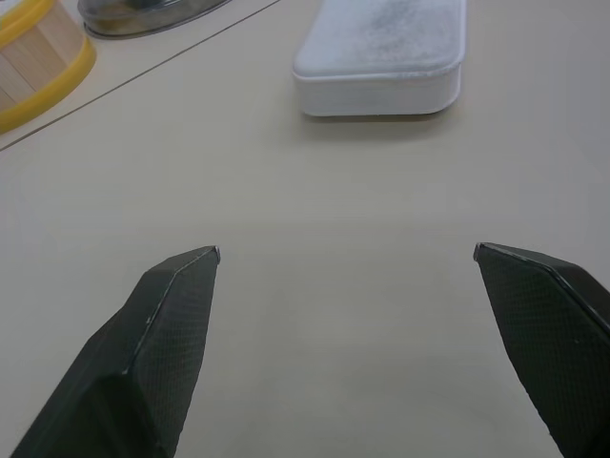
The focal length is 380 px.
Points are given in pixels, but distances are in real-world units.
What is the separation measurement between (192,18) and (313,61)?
202mm

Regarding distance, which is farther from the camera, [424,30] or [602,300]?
[424,30]

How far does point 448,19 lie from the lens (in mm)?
171

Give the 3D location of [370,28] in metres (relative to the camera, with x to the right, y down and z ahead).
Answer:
(0.032, -0.098, 0.181)

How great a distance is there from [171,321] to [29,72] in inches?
12.25

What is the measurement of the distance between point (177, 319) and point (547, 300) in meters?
0.070

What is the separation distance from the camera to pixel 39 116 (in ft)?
0.963

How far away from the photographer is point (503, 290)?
0.088m

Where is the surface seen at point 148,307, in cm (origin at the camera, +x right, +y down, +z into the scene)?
(-2.7, 1.3, 6.5)

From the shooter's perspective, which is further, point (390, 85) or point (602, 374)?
point (390, 85)

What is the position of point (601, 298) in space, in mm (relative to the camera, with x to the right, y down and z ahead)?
(51, 12, 63)

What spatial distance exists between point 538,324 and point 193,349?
0.230 feet

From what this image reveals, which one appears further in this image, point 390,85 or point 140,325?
point 390,85

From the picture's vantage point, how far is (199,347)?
0.083 meters

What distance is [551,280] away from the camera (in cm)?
7.0

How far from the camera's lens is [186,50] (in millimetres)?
297

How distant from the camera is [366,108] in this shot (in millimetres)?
179

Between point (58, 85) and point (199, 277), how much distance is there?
291 millimetres

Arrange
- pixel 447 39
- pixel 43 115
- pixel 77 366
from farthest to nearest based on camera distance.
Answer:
pixel 43 115 > pixel 447 39 > pixel 77 366

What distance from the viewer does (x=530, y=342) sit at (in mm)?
77

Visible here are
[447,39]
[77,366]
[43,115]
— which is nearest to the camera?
[77,366]

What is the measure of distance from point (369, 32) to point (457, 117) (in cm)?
5.9

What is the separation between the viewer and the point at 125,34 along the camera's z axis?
323 millimetres
